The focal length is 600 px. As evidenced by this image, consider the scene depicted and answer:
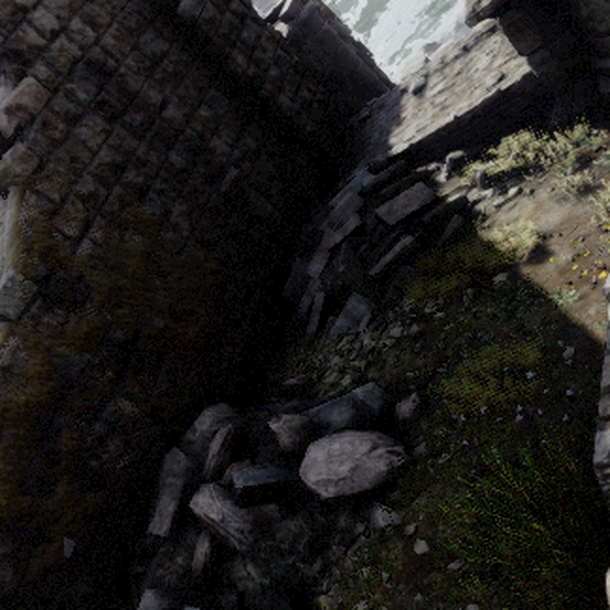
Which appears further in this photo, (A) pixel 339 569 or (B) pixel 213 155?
(B) pixel 213 155

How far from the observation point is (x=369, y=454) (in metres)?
5.56

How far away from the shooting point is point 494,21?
9578 mm

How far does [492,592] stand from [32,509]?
432 centimetres

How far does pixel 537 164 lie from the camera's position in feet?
25.7

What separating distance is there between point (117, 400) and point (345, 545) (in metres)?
3.17

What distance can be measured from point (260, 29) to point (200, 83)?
1717 millimetres

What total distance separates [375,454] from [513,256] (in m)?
2.72

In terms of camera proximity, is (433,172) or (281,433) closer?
(281,433)

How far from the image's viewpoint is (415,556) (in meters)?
4.84

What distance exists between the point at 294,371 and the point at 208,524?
9.23ft

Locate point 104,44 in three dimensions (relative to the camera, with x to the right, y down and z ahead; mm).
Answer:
(-2823, -3608, 8279)

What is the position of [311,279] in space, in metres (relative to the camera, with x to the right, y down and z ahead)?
(0.04, -0.34, 8.91)

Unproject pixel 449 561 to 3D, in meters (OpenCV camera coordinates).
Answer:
(1.05, 1.94, 4.62)

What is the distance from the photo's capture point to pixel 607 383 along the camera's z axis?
145 inches

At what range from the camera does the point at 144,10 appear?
29.4 feet

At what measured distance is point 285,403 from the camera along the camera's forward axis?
7280mm

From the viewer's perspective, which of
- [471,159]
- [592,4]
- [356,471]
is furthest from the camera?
[471,159]

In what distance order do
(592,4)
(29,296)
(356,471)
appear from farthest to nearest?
1. (592,4)
2. (29,296)
3. (356,471)

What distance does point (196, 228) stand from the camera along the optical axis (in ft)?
28.2

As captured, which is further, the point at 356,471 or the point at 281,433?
the point at 281,433

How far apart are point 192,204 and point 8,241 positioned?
9.15 feet

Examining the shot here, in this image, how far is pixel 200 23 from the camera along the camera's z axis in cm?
937
